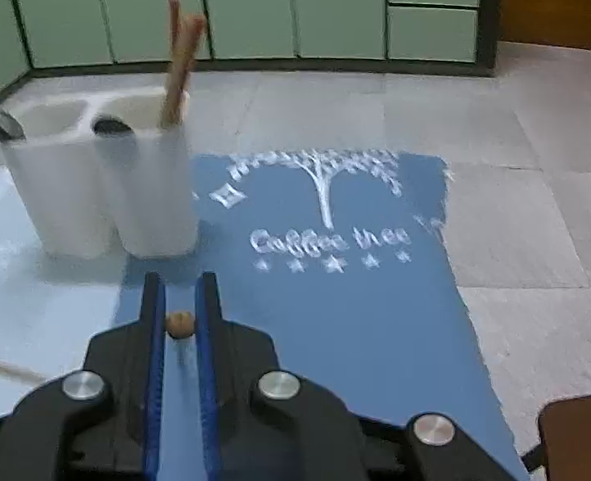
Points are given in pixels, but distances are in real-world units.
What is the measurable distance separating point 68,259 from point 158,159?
138 mm

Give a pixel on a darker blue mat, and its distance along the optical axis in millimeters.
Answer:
(341, 287), 383 millimeters

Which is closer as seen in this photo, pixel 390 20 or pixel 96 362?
pixel 96 362

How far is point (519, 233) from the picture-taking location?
120.8 centimetres

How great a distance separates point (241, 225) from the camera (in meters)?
0.439

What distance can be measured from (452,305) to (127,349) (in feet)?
1.037

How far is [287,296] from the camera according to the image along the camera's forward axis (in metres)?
0.375

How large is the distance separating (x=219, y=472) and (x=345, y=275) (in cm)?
32.3

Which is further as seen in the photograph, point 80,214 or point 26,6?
point 26,6

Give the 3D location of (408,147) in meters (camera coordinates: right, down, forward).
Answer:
(0.361, -0.278, 1.529)

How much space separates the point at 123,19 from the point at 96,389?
219.2cm

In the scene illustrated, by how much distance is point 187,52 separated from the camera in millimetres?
271

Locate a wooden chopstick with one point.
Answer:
(179, 325)

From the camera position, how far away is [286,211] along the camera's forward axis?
17.81 inches

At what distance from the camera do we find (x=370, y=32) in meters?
1.862

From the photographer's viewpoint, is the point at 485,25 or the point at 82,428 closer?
the point at 82,428

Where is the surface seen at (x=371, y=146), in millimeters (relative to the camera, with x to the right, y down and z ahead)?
(241, -284, 1536)

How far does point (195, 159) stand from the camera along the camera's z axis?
522mm

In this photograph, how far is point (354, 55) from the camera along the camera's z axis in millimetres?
1934
